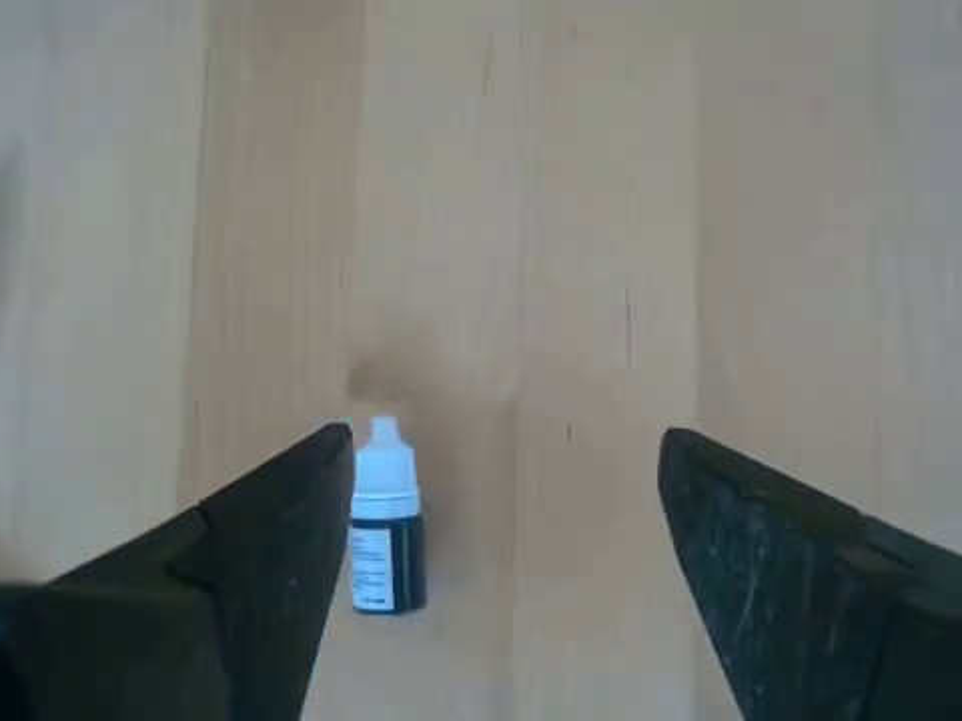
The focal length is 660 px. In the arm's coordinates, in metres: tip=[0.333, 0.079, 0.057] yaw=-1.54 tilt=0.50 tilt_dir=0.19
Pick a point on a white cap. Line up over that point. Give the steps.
White cap: at (385, 473)
Spot straight below the gripper: (506, 464)
Gap right in the image ~ -0.030 m
Gap up in the image ~ -0.002 m
Image right, in the arm's axes = (cos(yaw), sin(yaw)) = (cos(-1.54), sin(-1.54)) = (0.031, -1.000)
Image up, in the arm's axes = (-sin(yaw), cos(yaw)) = (1.000, 0.031)
Move = gap right * image right + gap up * image up = -0.030 * (0.031, -1.000) + (-0.002) * (1.000, 0.031) = (-0.003, 0.030) m
Target = tip + move = (0.333, 0.079) + (-0.003, 0.030) = (0.330, 0.109) m
Distance to move = sqrt((-0.003)**2 + 0.030**2) = 0.030 m
Lined up already (within 0.02 m)? 0.030 >= 0.02, so no
